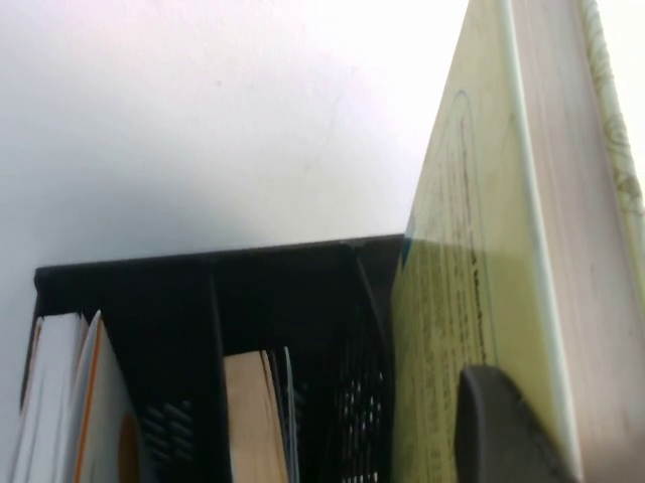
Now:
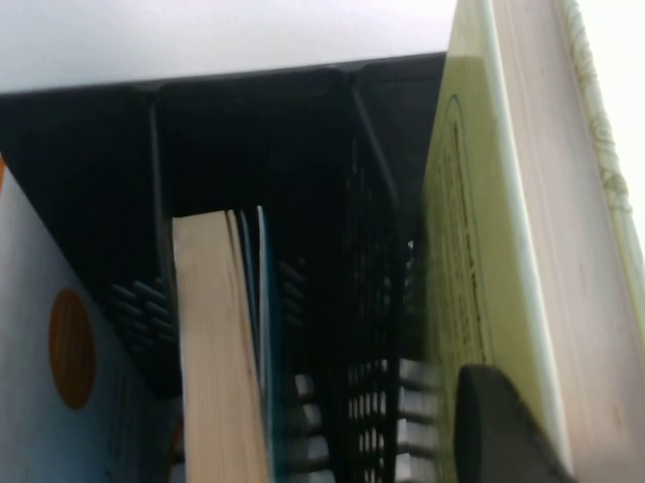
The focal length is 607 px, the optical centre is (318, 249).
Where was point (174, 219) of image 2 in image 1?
[225, 358]
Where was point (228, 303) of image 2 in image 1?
[265, 425]
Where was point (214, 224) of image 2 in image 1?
[252, 362]
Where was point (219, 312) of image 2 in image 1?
[258, 433]
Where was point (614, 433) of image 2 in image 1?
on the gripper
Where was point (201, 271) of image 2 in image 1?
[243, 399]
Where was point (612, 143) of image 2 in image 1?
moved
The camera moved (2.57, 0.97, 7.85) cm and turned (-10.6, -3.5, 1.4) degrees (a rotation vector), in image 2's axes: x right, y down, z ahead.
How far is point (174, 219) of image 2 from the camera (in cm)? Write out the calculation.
In image 1: (225, 358)
Lens distortion: small
With the camera's turn undone = (225, 358) rotated by (10.6, 3.5, -1.4) degrees = (265, 246)
Disparity in x = 265 - 174 = 91 px
Pixels from centre = 265 - 318 = -53 px
Depth = (focal length * move right - pixels from centre * move ahead) / disparity = (607 * 2.57 - (-53) * 7.85) / 91 = (1559.99 - (-416.05)) / 91 = 1976.04 / 91 = 21.7 cm
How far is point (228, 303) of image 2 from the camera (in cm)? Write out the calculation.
In image 1: (265, 425)
Lens distortion: small
With the camera's turn undone = (265, 425) rotated by (10.6, 3.5, -1.4) degrees = (306, 309)
Disparity in x = 306 - 228 = 78 px
Pixels from centre = 306 - 318 = -12 px
Depth = (focal length * move right - pixels from centre * move ahead) / disparity = (607 * 2.57 - (-12) * 7.85) / 78 = (1559.99 - (-94.2)) / 78 = 1654.19 / 78 = 21.2 cm
